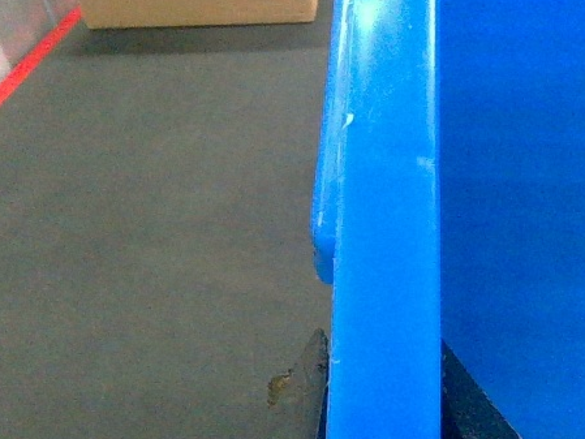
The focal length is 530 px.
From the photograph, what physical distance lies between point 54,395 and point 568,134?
0.440m

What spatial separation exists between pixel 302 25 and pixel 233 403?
2.653ft

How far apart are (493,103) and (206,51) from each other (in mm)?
824

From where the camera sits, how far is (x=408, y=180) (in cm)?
7.4

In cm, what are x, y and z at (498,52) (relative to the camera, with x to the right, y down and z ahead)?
(9.9, -8.1, 25.1)

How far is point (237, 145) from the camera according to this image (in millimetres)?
739

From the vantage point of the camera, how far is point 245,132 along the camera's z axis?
2.511 ft

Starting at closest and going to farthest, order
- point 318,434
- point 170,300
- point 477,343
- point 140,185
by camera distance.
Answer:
point 318,434 → point 477,343 → point 170,300 → point 140,185

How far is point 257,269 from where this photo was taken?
54.9 centimetres

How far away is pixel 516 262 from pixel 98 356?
391 mm

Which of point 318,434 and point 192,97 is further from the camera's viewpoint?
point 192,97

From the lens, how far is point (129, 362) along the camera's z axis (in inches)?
18.71

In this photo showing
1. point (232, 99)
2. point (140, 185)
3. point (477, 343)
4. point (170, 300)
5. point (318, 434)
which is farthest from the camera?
point (232, 99)

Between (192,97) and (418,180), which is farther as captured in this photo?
(192,97)

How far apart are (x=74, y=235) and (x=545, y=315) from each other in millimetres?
545

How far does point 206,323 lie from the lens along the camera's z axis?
0.499 metres

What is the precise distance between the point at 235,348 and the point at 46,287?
0.228m

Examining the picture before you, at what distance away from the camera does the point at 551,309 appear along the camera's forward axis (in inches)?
8.48

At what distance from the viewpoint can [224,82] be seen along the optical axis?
2.909ft

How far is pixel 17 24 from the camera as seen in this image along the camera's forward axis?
1.053m

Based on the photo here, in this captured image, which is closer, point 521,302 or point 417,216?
point 417,216

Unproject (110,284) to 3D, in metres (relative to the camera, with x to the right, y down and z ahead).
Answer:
(-0.188, 0.068, 0.556)

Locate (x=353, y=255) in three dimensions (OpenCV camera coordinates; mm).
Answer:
(8, 5, 72)
